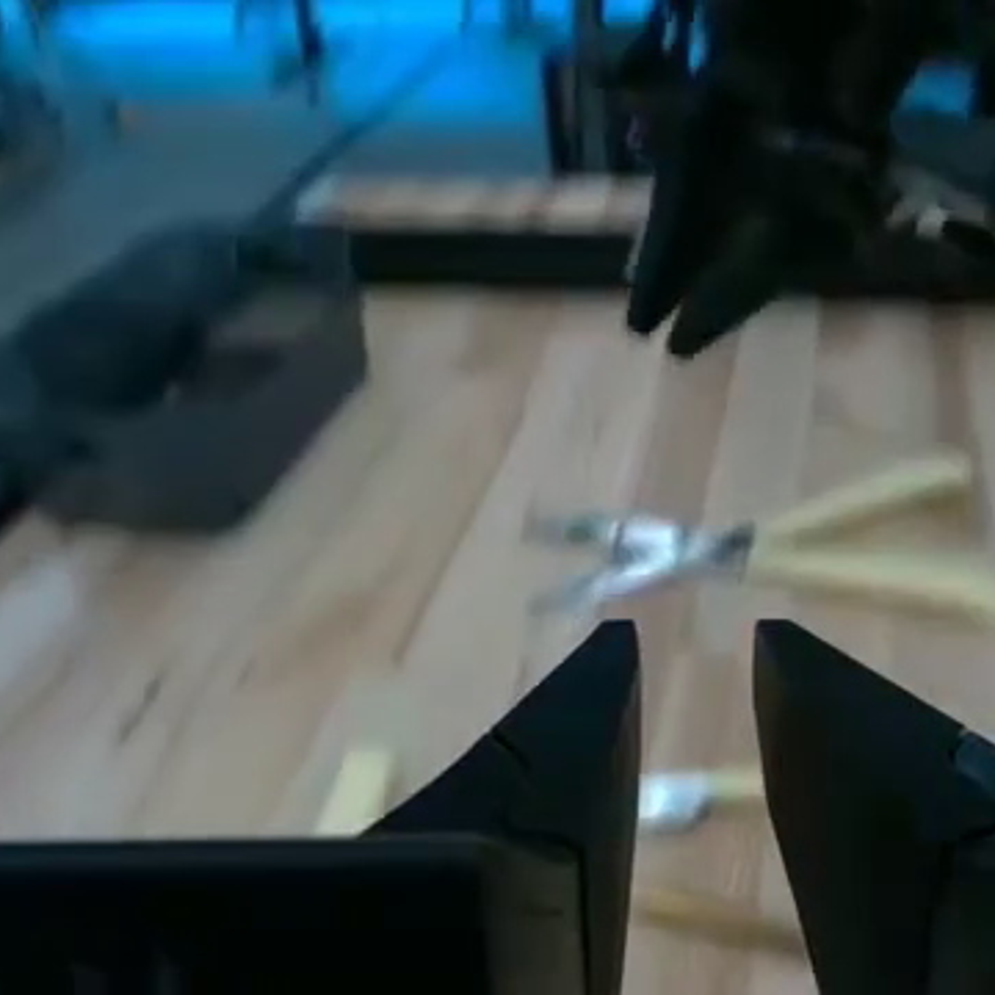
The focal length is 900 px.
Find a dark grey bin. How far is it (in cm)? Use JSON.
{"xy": [103, 440], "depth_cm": 40.1}
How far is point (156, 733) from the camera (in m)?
0.355
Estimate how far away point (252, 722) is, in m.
0.356
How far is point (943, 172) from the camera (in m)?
0.245
